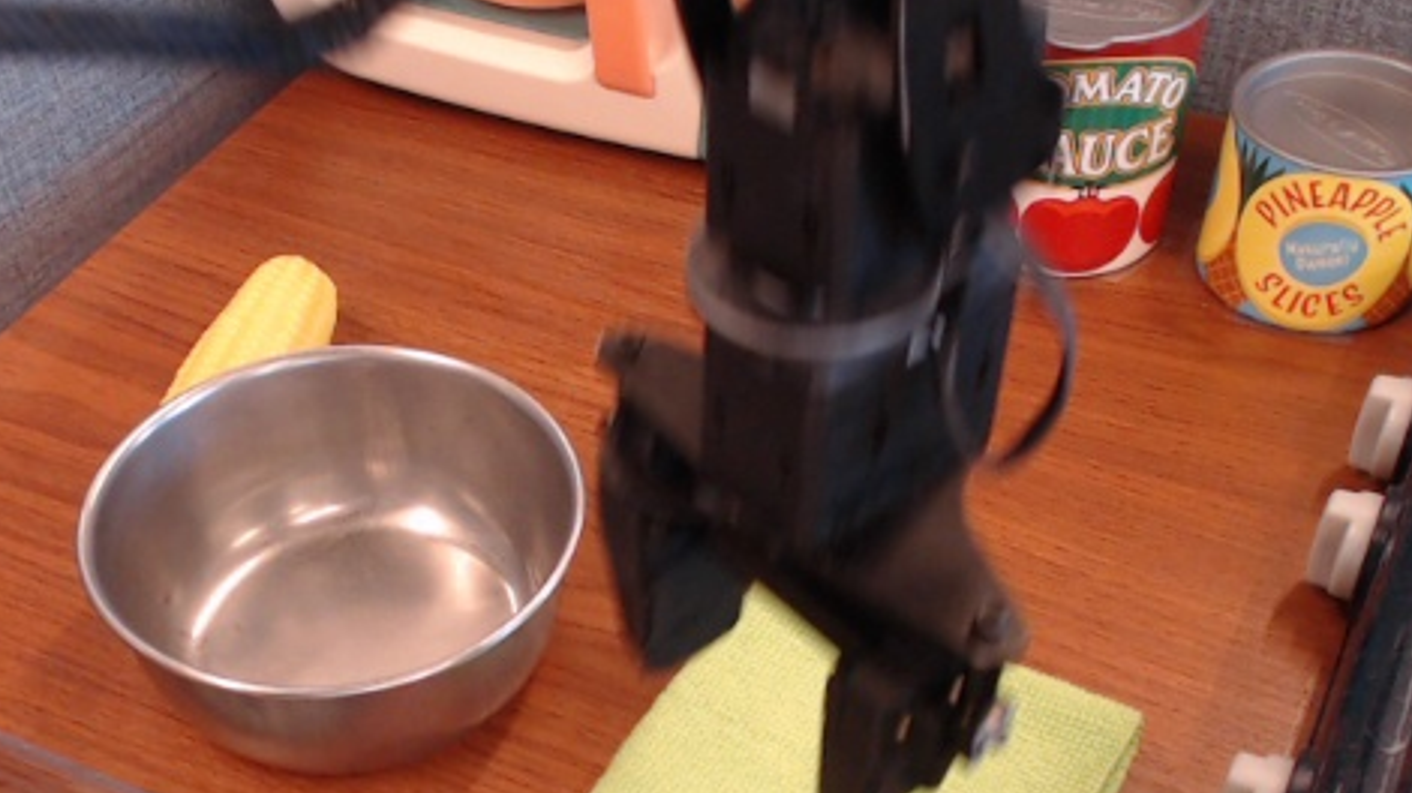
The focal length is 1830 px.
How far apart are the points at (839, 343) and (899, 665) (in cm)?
6.0
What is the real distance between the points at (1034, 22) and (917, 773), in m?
0.143
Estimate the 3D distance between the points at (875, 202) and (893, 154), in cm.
0.7
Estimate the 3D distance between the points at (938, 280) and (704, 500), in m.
0.074
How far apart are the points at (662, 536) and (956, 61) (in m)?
0.118
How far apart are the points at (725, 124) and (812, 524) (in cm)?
6.8
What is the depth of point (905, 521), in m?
0.301
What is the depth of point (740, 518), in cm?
30.4
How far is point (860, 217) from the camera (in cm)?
25.6
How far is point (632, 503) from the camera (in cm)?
33.4
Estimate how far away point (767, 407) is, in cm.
28.7
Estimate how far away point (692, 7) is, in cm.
25.8
